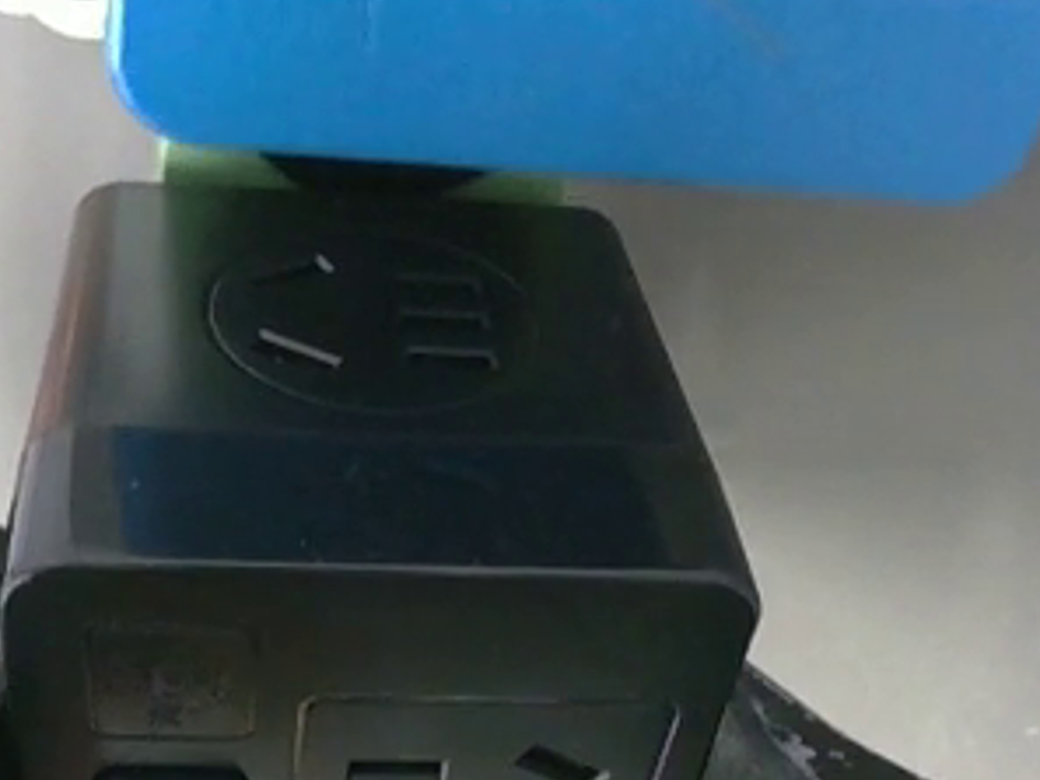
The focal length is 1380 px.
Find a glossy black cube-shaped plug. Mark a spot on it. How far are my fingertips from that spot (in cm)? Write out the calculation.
Where the fingertips would meet: at (364, 649), depth ≈ 14.9 cm
Glossy black cube-shaped plug: at (379, 606), depth ≈ 10.1 cm
Ahead = object depth - fingertip depth = 10.1 - 14.9 = -4.8 cm
Right of the fingertips ≈ 0.2 cm
Down from the fingertips ≈ -1.0 cm
Total distance = sqrt(ahead^2 + right^2 + down^2) = sqrt((-4.8)^2 + 0.2^2 + (-1.0)^2) = 4.9 cm
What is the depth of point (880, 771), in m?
0.101
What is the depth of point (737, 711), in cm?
11.5
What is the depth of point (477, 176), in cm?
14.1
